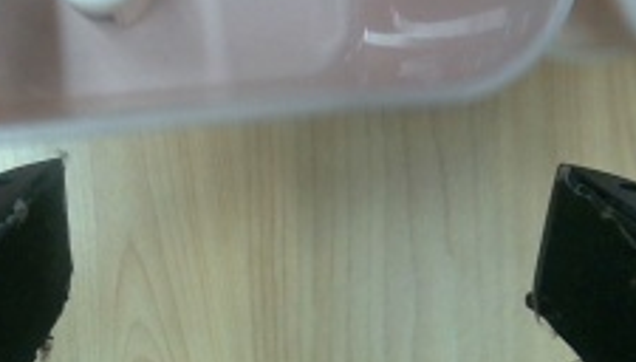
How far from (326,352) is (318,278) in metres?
0.032

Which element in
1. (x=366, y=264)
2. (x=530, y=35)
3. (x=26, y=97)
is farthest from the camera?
(x=366, y=264)

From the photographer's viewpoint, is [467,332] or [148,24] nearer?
[148,24]

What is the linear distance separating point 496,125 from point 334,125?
0.216ft

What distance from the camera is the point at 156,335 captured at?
0.784 feet

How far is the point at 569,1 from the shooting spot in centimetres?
11.4

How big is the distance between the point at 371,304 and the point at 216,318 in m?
0.064

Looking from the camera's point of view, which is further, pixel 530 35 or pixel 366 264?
pixel 366 264

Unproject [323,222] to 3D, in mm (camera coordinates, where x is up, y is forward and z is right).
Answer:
(-16, 247, 2)

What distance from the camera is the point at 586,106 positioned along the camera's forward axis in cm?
26.3

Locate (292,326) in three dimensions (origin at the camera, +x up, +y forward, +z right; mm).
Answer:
(-59, 251, -11)

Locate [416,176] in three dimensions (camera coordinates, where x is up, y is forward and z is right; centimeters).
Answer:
(0.2, 25.2, 3.9)

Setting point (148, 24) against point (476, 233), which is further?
point (476, 233)

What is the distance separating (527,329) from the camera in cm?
27.4

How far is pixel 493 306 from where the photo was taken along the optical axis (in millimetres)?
269

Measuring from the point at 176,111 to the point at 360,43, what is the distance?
2.92 inches

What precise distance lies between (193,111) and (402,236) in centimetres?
9.8

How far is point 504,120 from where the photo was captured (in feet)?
0.841

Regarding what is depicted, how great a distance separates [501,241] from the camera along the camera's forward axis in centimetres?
26.5

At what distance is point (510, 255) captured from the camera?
0.874 feet

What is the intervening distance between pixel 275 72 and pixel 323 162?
4.0 cm

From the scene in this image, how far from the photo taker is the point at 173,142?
0.751 feet

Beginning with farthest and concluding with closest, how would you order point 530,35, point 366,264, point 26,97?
point 366,264 → point 26,97 → point 530,35
